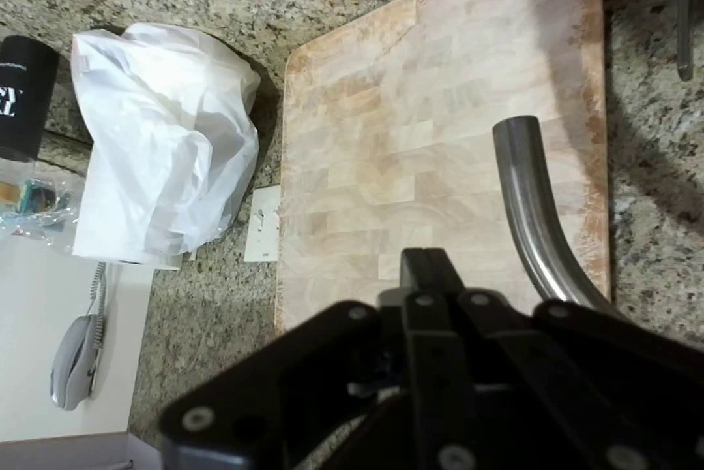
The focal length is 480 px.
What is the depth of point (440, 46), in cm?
45.4
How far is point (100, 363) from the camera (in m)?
1.060
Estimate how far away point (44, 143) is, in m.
0.795
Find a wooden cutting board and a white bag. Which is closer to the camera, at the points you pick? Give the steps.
Wooden cutting board: pixel (404, 83), depth ≈ 48.1 cm
White bag: pixel (166, 85), depth ≈ 59.5 cm
Comparison: 48.1 < 59.5
Closer to the camera: wooden cutting board
